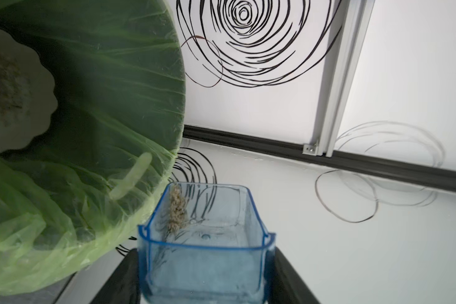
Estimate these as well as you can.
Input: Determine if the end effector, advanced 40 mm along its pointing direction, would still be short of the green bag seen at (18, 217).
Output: No.
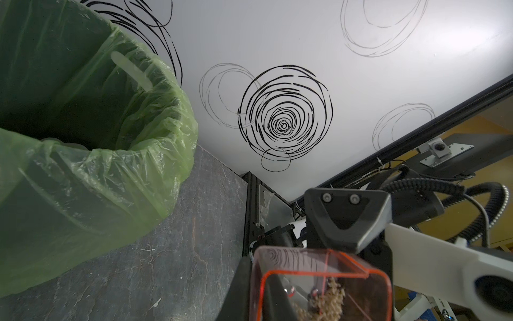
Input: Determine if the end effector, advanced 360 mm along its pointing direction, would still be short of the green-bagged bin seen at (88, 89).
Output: No.
